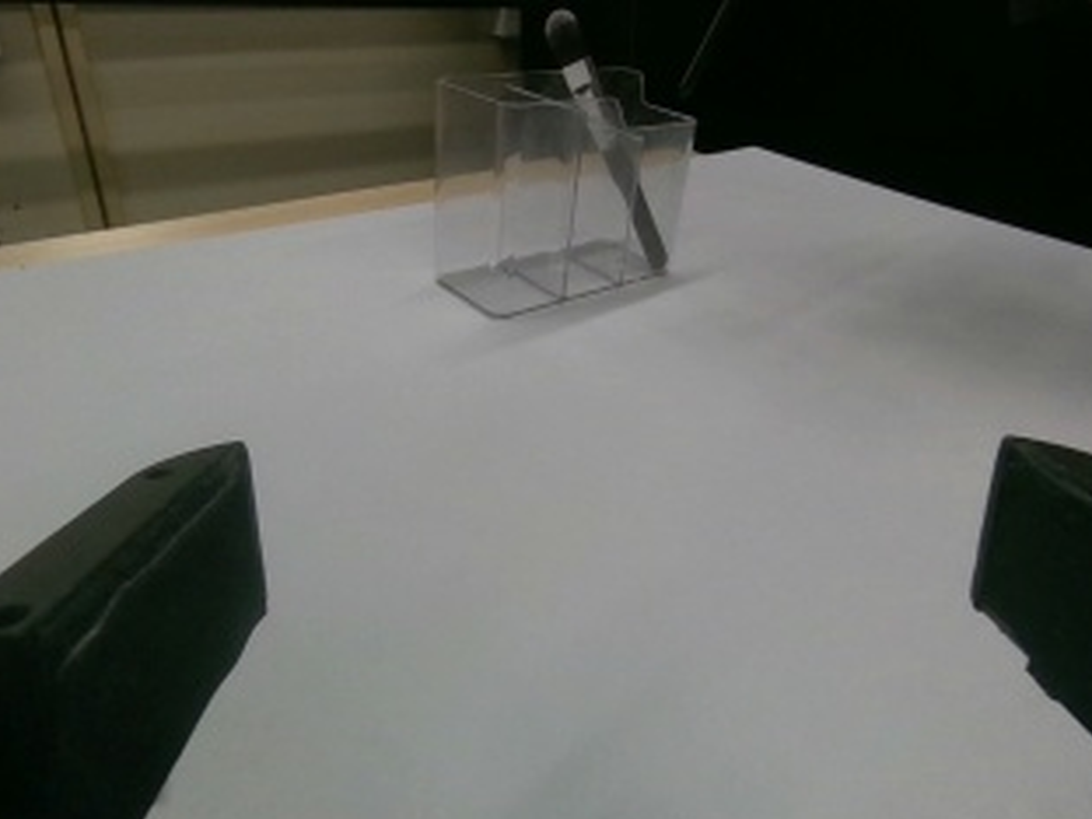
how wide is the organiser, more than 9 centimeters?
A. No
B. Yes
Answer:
B.
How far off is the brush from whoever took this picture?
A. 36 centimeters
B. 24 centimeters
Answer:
A.
